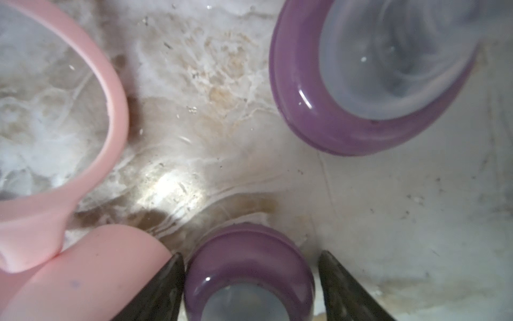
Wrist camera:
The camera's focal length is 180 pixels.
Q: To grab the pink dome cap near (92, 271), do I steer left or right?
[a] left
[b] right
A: [a] left
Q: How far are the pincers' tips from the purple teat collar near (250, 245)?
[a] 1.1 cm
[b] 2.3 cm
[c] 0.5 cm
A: [b] 2.3 cm
